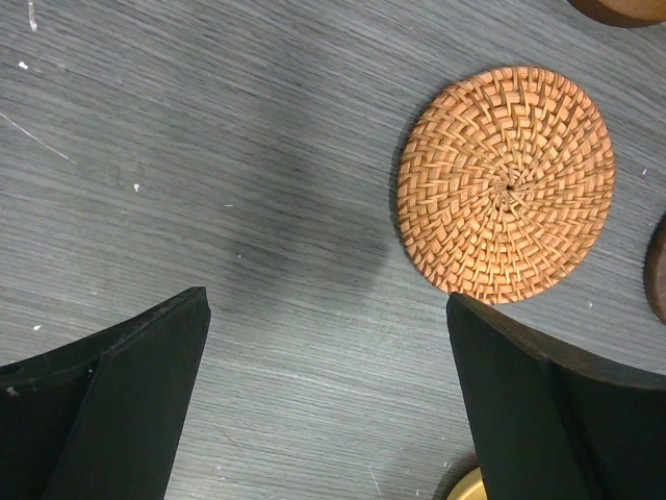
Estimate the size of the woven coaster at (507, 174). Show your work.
True span ≈ 10.4 cm
Edges: (506, 68), (506, 301)
Apparent span = 301 - 68 = 233 px
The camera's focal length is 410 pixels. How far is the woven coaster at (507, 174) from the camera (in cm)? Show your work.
Distance from the camera = focal length · true span / apparent span = 410 · 10.4 / 233 = 18.3 cm
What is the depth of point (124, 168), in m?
0.159
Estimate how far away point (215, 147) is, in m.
0.163
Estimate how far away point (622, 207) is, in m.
0.200
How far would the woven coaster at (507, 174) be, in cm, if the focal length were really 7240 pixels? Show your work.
Distance from the camera = focal length · true span / apparent span = 7240 · 10.4 / 233 = 323.2 cm
